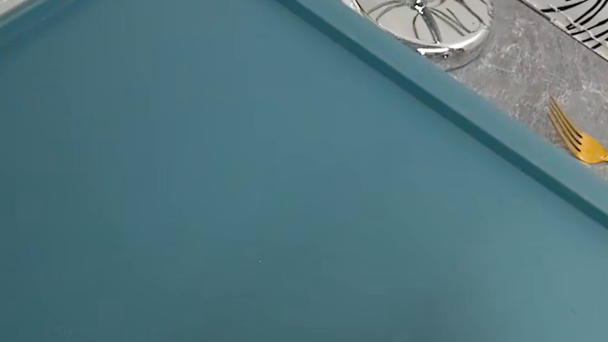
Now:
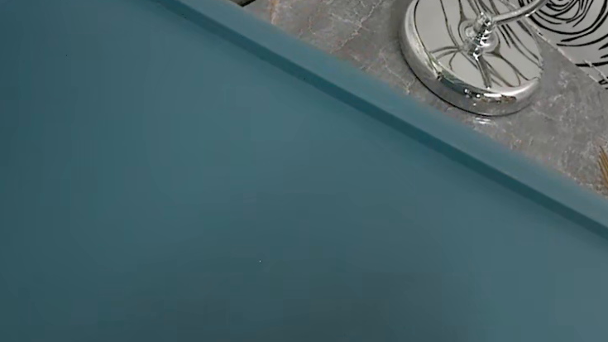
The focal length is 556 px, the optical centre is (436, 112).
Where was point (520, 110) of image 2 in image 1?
[468, 63]
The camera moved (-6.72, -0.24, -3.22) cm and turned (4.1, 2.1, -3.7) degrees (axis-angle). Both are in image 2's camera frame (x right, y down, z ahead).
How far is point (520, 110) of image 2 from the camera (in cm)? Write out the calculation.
In image 1: (468, 63)
Lens distortion: small
Corrected for the turn = (468, 63) rotated by (-4.1, -2.1, 3.7) degrees = (449, 104)
Parallax in x = 449 - 520 = -71 px
Pixels from centre = 449 - 436 = 13 px
Depth = (focal length * move right - pixels from centre * move ahead) / parallax = (556 * (-6.72) - 13 * (-3.22)) / (-71) = (-3736.32 - (-41.86)) / (-71) = -3694.46 / (-71) = 52.0 cm
